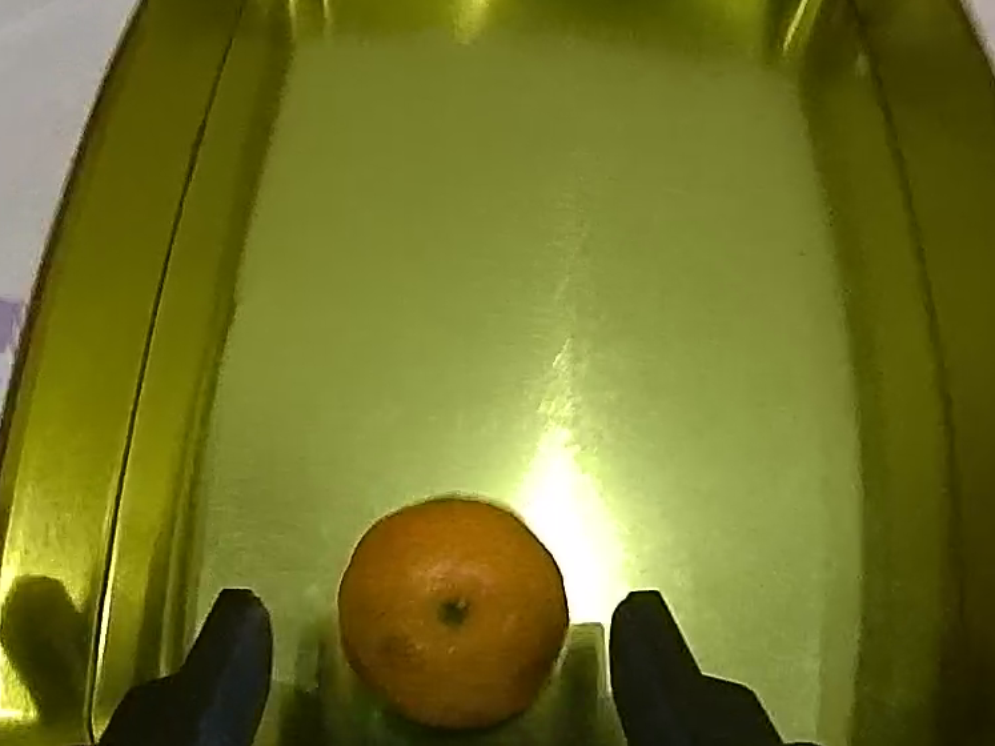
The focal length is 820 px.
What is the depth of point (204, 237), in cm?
17.5
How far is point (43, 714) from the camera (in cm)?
11.7
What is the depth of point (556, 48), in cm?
19.3
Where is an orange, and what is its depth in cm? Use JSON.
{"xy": [449, 602], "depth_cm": 12.1}
